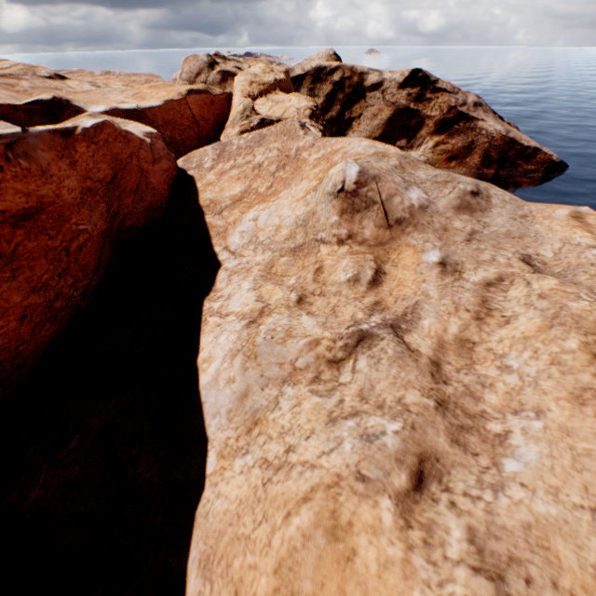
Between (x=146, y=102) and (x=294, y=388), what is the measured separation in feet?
98.5

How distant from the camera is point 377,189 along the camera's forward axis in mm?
12758

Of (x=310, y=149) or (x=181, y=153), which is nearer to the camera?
(x=310, y=149)

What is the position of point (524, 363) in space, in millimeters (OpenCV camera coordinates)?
(6516, 1886, 8562)

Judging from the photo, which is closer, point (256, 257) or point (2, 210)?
point (2, 210)

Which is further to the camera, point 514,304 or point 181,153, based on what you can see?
point 181,153

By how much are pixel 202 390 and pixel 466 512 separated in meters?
7.71

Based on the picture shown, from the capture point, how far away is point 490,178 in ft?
115

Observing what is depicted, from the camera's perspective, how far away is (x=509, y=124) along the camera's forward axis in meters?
48.5

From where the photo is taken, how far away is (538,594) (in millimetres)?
5055

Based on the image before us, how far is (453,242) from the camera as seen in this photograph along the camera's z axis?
12.0 meters

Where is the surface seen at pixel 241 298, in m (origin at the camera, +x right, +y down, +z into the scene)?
(-2.37, 0.02, 12.55)

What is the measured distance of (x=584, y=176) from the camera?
35.2 m

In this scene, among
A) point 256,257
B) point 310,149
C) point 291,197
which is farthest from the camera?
point 310,149

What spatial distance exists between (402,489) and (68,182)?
14.5 metres

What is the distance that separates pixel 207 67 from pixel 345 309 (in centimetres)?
4803

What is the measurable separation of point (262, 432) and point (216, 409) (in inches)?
73.5

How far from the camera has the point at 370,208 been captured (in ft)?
41.7

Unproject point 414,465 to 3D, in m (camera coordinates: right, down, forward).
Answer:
(2.65, 3.80, 6.77)

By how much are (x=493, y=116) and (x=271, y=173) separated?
37.4 metres

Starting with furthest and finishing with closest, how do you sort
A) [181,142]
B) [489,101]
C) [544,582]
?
[489,101] → [181,142] → [544,582]

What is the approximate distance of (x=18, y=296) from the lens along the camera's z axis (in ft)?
31.4

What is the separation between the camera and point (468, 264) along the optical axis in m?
11.4
